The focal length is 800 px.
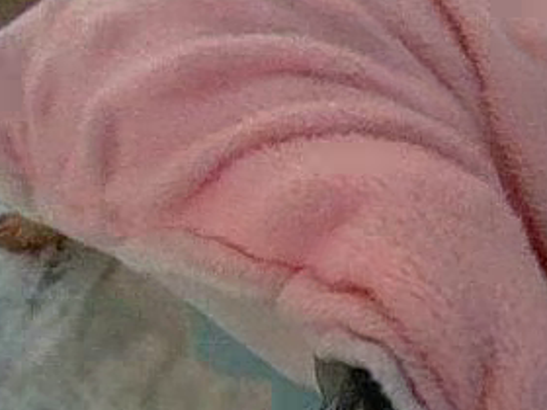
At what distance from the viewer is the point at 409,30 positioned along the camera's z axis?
0.119 meters

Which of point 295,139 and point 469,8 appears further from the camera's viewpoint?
point 469,8

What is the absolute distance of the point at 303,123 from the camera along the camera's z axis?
8.9 centimetres

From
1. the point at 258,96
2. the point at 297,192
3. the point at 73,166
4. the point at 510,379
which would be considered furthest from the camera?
the point at 73,166

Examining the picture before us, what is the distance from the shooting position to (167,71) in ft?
0.358

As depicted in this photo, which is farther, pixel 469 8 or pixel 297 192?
pixel 469 8

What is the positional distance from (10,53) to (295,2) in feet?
0.190

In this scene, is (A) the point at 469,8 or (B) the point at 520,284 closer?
(B) the point at 520,284

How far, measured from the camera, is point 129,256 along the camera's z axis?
0.353 feet

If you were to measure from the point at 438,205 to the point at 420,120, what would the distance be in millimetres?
20

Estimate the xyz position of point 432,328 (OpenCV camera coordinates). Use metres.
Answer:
(0.013, 0.010, 0.062)

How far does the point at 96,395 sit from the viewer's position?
1088 millimetres

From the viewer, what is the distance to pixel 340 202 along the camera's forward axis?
7.6 cm

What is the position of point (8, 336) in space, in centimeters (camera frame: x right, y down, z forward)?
(-36.0, 18.5, 116.7)

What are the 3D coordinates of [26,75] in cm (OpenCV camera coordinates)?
(-4.1, -2.1, 14.5)

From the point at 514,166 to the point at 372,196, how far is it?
33mm

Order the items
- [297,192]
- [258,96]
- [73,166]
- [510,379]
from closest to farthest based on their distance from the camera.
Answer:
[510,379] < [297,192] < [258,96] < [73,166]

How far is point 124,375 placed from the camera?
1117 mm

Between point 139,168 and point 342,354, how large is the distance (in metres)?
0.052

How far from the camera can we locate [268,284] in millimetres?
79

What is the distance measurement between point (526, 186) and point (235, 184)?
0.119 feet

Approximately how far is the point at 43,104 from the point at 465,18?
0.225ft

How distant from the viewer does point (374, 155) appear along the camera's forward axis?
0.265 feet
